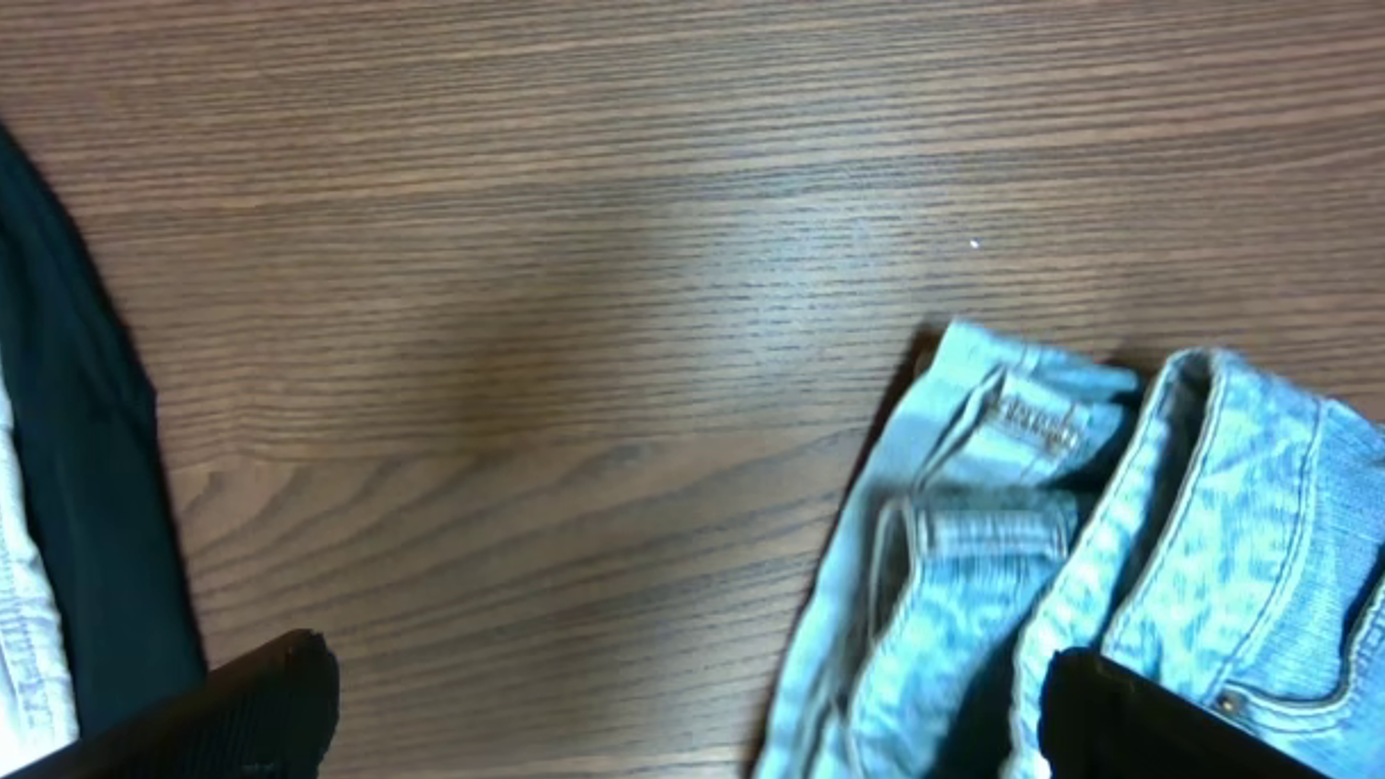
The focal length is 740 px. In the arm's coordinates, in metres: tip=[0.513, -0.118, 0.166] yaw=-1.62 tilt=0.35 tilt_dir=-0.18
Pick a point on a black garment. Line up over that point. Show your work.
Black garment: at (96, 509)
Going straight down, the gripper lands at: (671, 454)
Error right in the picture ~ -0.199 m
Error up in the picture ~ -0.018 m
Picture right, in the arm's axes = (cos(yaw), sin(yaw)) = (cos(-1.62), sin(-1.62)) = (-0.049, -0.999)
Picture up, in the arm's axes = (-sin(yaw), cos(yaw)) = (0.999, -0.049)
Move = error right * picture right + error up * picture up = -0.199 * (-0.049, -0.999) + (-0.018) * (0.999, -0.049) = (-0.008, 0.200) m
New position = tip + move = (0.513, -0.118) + (-0.008, 0.200) = (0.505, 0.082) m
Distance to move = sqrt((-0.008)**2 + 0.200**2) = 0.200 m
Lined up before the move (within 0.02 m)? 0.200 >= 0.02, so no
